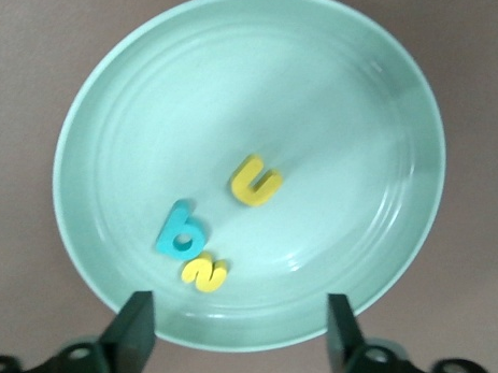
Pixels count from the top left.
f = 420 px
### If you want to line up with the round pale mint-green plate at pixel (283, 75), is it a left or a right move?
right

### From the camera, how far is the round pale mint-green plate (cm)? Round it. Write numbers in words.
twenty-one centimetres

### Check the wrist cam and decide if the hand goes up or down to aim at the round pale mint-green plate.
up

